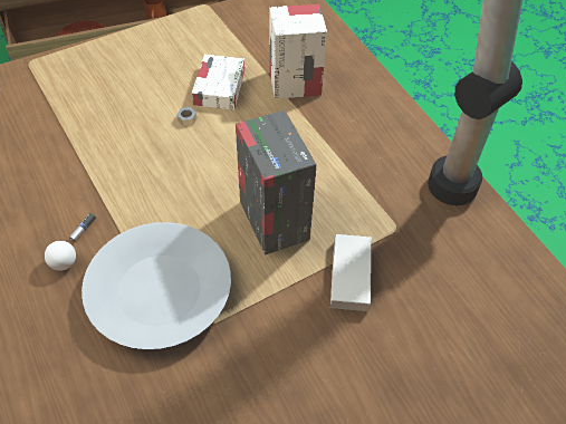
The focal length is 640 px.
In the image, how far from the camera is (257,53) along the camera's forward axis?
108.2cm

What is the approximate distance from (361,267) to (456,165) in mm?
192

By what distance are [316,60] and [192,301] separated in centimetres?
41.1

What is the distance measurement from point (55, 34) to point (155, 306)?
1.653 m

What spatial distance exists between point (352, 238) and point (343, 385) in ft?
0.633

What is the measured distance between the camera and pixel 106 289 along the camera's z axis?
0.790m

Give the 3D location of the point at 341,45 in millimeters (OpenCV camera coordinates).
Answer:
(99, -284, 1099)

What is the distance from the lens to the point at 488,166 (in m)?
1.854

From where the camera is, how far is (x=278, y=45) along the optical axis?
0.930m

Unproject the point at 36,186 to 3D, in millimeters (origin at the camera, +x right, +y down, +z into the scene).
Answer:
(-343, -35, 901)

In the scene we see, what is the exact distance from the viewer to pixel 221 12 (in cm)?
114.6

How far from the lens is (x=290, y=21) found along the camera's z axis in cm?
93.4

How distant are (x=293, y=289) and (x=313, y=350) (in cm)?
8.7

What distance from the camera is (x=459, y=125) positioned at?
0.810m

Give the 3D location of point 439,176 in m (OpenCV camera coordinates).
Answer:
(0.214, -0.048, 0.879)

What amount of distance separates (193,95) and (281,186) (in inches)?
12.53

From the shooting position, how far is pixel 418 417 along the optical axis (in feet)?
2.329

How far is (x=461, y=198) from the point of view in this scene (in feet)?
2.871
